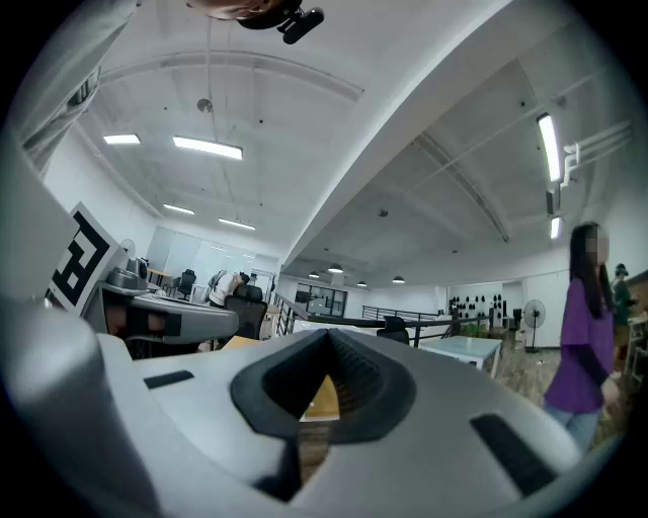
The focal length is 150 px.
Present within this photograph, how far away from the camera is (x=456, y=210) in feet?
8.25

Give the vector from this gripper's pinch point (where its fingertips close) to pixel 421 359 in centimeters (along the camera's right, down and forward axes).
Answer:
(5.0, -0.5, -5.1)

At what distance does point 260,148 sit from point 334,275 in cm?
419.3

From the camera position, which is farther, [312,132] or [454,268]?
[454,268]

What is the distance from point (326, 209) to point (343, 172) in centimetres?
55.5

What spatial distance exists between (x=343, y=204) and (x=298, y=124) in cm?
138.0

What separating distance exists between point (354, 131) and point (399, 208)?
1.71 metres

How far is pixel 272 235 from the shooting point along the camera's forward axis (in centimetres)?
460.8

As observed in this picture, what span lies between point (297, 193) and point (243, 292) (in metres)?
2.17

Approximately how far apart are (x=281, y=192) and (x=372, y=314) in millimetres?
4589

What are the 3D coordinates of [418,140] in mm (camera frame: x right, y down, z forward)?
(1174, -1499, 1535)

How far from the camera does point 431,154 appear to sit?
1.66 metres

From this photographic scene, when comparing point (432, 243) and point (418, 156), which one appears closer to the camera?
point (418, 156)

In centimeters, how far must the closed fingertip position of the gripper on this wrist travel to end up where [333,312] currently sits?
515.6

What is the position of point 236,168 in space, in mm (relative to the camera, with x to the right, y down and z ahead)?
(-1711, -1621, 2377)

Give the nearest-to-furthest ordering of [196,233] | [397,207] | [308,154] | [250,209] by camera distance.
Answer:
1. [308,154]
2. [397,207]
3. [250,209]
4. [196,233]

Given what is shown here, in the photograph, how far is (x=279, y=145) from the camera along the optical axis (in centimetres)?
198.1

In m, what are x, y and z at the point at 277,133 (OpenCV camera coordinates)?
(-0.723, -1.761, 1.797)

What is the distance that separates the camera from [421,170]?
194.1 centimetres

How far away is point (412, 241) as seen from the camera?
12.263 ft

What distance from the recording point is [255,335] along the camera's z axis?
151.8 cm

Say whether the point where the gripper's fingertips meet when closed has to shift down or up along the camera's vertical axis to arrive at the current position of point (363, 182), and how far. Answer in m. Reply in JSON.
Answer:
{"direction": "up", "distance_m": 0.643}

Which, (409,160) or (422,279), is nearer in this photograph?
(409,160)

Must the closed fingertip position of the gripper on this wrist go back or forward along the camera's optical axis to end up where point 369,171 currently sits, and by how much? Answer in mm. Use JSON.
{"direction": "forward", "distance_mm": 929}

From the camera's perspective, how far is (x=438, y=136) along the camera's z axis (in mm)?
1384

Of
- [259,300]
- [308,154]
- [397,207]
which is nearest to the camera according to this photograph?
[259,300]

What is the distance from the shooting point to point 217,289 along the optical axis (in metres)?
2.26
